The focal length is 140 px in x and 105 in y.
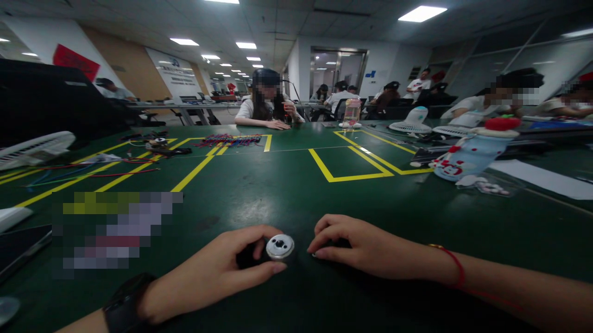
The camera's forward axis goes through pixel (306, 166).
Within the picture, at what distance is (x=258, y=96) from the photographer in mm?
1059

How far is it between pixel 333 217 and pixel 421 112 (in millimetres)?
955

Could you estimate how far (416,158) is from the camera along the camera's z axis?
463 mm

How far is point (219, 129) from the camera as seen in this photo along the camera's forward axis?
10.269ft

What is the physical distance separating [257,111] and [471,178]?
4.039 ft

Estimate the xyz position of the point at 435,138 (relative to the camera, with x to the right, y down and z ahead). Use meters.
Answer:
(0.598, -0.170, 0.666)

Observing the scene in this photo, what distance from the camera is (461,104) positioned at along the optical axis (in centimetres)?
127.7

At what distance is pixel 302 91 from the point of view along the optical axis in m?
4.766

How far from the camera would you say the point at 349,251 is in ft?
0.561

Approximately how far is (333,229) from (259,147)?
1.738 ft

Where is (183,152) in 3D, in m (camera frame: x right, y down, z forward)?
(-0.466, -0.068, 0.542)

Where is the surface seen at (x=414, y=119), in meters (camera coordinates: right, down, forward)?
(0.615, -0.349, 0.817)

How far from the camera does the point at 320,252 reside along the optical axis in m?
0.191

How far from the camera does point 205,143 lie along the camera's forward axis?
0.639m

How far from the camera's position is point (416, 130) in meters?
0.812
